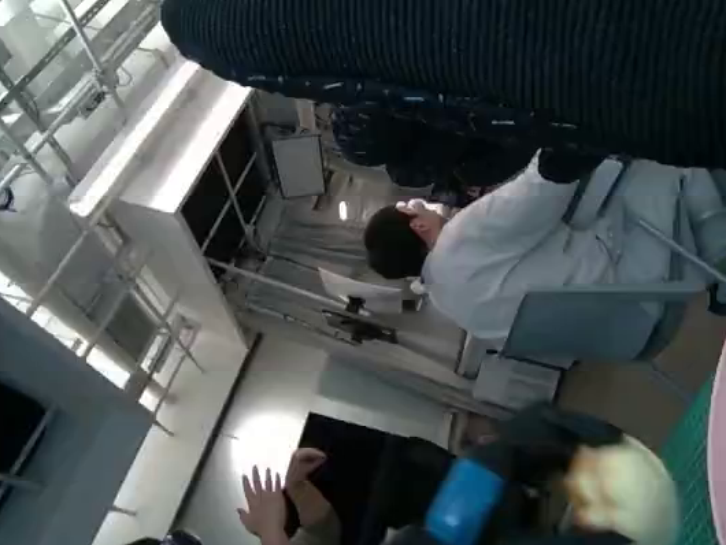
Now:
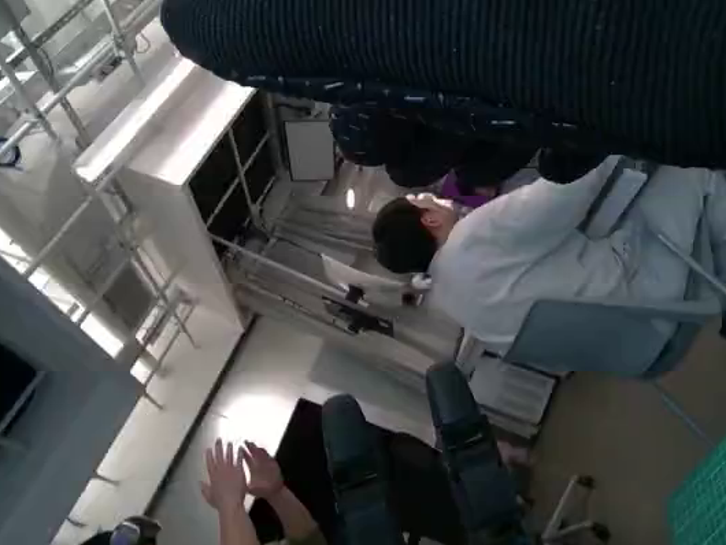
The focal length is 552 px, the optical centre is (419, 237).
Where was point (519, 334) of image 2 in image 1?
[513, 328]
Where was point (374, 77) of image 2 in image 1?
on the gripper
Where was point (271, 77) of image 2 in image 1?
on the gripper
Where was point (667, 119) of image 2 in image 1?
on the gripper
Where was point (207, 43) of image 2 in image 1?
on the gripper
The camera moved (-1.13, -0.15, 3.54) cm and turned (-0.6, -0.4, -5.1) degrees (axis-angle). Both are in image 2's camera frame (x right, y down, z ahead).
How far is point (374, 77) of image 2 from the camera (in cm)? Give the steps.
Match in image 1: it moves with the camera, so can't triangulate
Estimated depth ≈ 7.9 cm
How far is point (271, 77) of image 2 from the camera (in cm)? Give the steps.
Match in image 1: it moves with the camera, so can't triangulate
Estimated depth ≈ 8.4 cm
